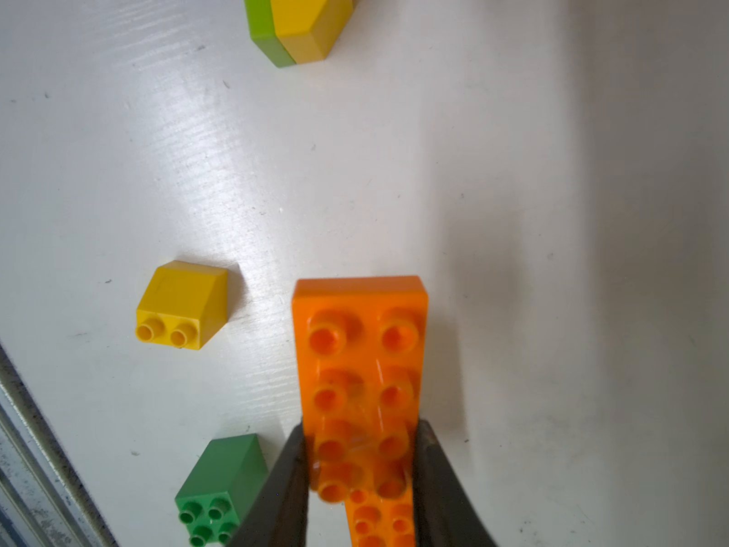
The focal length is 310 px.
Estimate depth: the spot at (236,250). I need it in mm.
162 millimeters

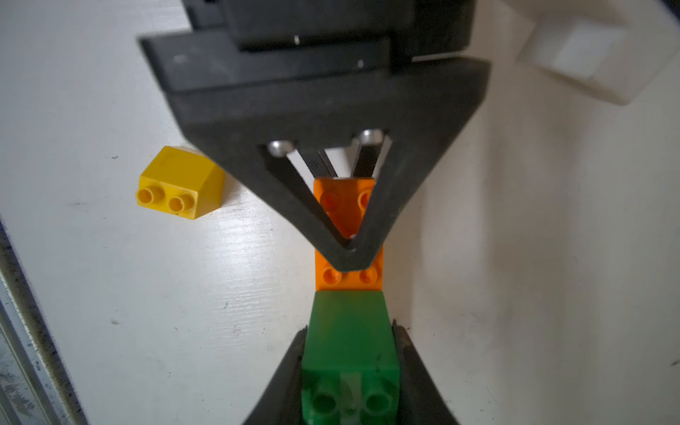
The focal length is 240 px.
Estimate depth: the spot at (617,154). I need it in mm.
164 millimeters

